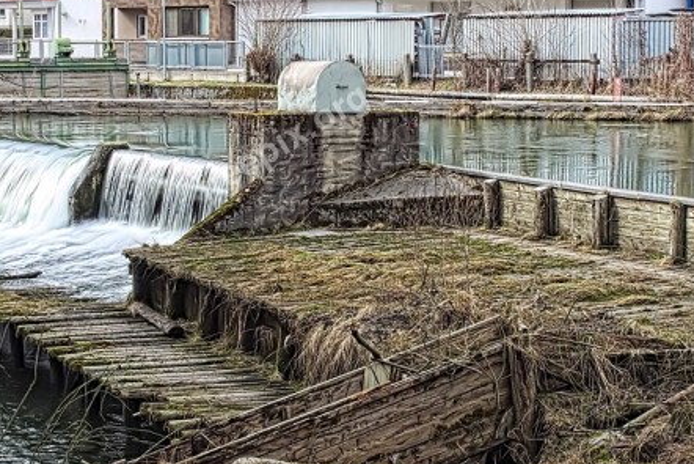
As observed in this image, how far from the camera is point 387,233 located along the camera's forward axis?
776 inches

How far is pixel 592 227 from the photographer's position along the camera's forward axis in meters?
18.0

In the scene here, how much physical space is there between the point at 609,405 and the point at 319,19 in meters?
43.3

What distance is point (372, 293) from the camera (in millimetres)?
15637

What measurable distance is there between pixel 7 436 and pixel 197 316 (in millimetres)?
2480

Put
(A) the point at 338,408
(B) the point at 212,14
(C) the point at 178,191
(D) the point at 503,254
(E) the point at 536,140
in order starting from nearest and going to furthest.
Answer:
(A) the point at 338,408 → (D) the point at 503,254 → (C) the point at 178,191 → (E) the point at 536,140 → (B) the point at 212,14

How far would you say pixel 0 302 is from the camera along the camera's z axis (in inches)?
784

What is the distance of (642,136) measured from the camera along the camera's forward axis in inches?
1491

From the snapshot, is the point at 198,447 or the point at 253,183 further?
the point at 253,183

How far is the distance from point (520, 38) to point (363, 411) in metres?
39.5

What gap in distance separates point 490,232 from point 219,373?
4958mm

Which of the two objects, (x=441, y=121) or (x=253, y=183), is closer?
(x=253, y=183)

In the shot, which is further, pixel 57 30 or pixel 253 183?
pixel 57 30

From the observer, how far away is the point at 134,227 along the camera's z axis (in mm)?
24983

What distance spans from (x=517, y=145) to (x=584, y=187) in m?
17.3

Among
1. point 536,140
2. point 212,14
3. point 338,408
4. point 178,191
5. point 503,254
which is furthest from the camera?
point 212,14

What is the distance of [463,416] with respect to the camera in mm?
11117

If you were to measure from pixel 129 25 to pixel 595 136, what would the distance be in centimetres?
3298

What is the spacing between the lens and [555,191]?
18916 mm

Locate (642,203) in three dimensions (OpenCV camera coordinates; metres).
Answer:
(2.99, -0.29, 17.55)

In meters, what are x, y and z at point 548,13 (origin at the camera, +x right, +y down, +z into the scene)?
(5.74, -6.21, 49.36)

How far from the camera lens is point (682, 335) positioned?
1308 cm

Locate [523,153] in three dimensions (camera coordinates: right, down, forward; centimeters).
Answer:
(346, -154, 3402)
